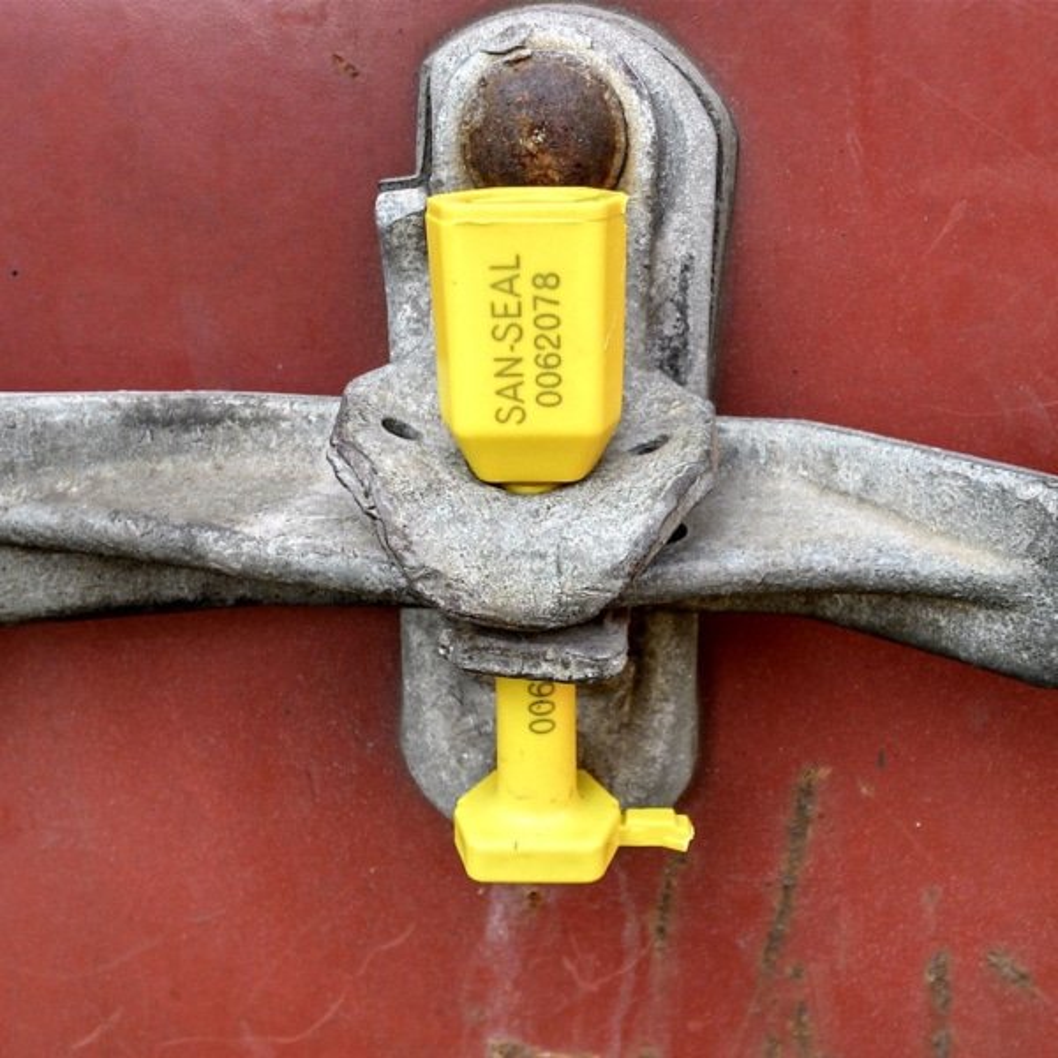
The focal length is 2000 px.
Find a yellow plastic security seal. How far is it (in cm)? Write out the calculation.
Position in the image: (533, 441)
Edges: (522, 187), (554, 880)
Size in the image = sqrt((554 - 522)^2 + (880 - 187)^2) = 694 px
Actual size: about 8.1 cm
Depth = focal length * actual size / size in the image = 2000 * 8.1 / 694 = 23.3 cm
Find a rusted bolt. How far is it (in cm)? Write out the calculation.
Position in the image: (543, 124)
Edges: (462, 119), (625, 129)
Size in the image = sqrt((625 - 462)^2 + (129 - 119)^2) = 163 px
Actual size: about 2.1 cm
Depth = focal length * actual size / size in the image = 2000 * 2.1 / 163 = 25.8 cm
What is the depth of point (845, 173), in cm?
27.3
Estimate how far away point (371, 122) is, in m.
0.277
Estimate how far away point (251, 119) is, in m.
0.278
